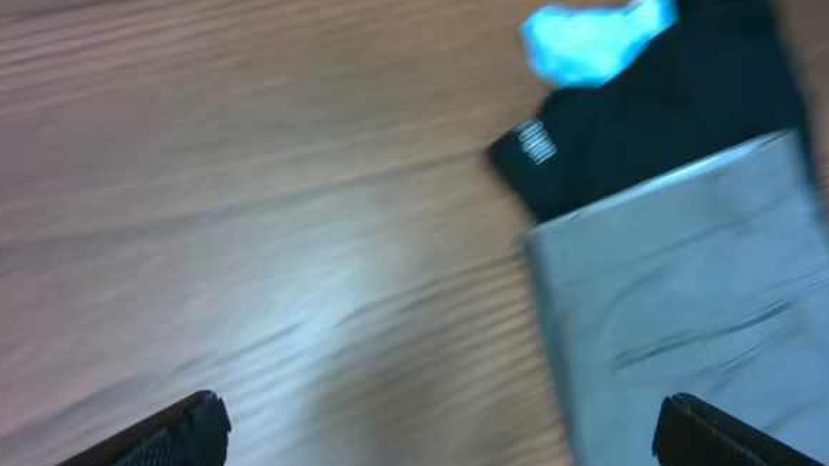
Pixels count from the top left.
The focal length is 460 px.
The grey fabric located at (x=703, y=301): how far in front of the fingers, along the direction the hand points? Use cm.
Approximately 19.1 centimetres.
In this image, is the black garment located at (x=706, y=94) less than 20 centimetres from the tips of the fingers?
No.
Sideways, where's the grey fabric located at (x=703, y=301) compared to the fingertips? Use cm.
17.2 centimetres to the right.
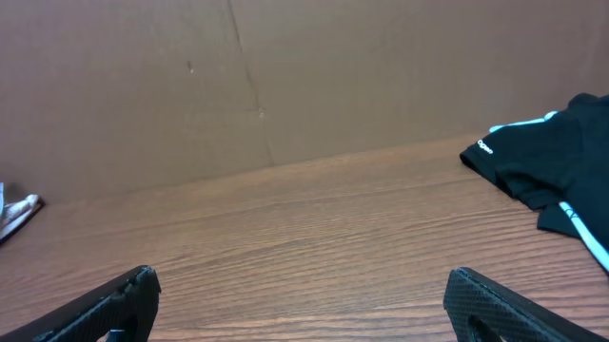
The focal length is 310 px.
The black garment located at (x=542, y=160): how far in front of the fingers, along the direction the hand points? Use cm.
Approximately 29.4 centimetres.
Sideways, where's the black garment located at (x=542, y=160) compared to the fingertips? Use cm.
30.9 centimetres to the right.
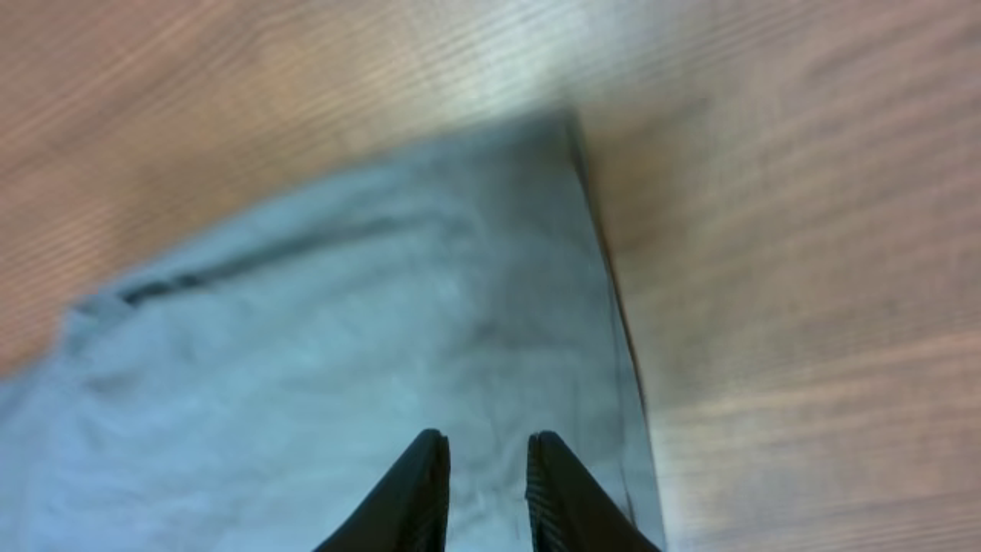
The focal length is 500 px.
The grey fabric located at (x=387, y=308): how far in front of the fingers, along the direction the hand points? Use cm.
Approximately 13.0 centimetres.
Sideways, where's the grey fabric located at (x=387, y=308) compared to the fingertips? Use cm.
4.6 centimetres to the left.
